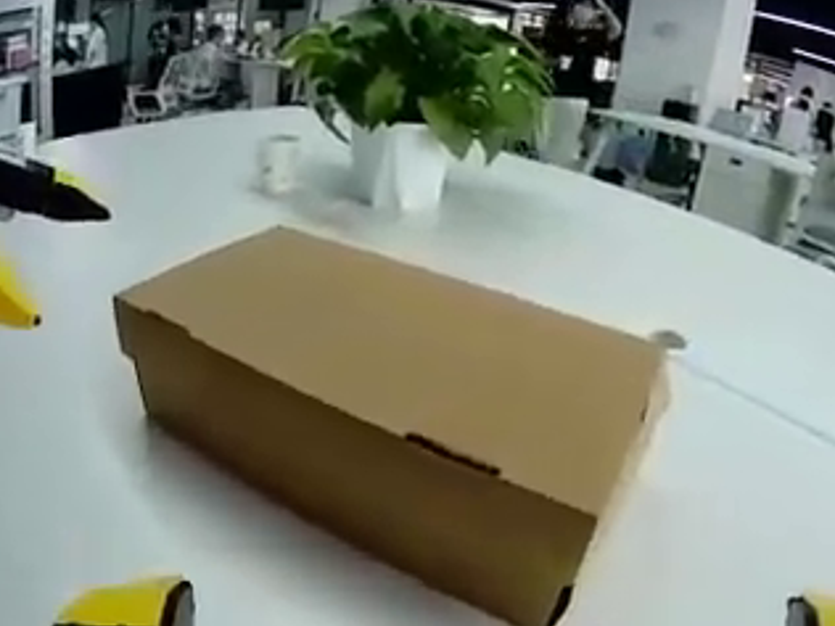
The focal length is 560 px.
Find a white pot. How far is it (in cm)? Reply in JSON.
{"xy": [397, 157], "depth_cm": 72.9}
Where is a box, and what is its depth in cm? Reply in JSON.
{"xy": [455, 426], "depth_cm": 22.2}
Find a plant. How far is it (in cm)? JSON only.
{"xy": [397, 64], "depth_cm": 65.2}
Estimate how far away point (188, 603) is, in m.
0.09
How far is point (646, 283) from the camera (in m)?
0.65
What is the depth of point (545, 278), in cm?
61.9
